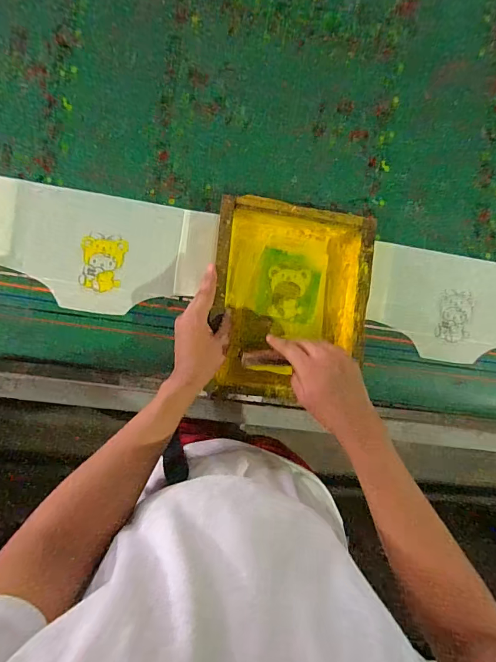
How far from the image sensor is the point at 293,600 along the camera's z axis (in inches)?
11.21

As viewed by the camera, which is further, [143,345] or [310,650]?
[143,345]

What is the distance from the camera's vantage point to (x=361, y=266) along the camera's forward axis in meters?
0.632

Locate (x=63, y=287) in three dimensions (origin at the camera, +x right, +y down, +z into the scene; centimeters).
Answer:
(-28.5, -6.6, 62.8)

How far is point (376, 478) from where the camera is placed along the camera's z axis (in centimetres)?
46.6

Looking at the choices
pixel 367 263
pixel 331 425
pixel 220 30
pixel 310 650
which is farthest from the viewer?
pixel 220 30

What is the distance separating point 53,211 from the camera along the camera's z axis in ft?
2.088

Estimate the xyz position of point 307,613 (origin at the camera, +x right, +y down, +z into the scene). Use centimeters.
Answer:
(4.3, 20.4, 27.3)

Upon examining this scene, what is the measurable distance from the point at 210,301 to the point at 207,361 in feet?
0.288

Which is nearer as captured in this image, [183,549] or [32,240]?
[183,549]

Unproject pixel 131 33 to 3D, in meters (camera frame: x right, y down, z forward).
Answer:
(-0.188, -0.477, 0.689)

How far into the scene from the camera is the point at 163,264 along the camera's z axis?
25.27 inches

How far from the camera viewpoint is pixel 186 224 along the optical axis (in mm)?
653

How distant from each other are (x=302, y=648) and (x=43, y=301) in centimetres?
57.4

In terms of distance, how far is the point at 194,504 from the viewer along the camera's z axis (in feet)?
1.288

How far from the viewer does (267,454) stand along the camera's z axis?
610 millimetres

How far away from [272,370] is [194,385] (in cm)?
13.1

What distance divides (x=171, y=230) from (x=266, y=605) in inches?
21.09

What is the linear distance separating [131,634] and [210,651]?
0.157 ft

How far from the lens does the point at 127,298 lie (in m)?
0.636

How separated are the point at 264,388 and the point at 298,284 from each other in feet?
0.586

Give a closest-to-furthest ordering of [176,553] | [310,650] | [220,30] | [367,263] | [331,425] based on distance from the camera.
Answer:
1. [310,650]
2. [176,553]
3. [331,425]
4. [367,263]
5. [220,30]
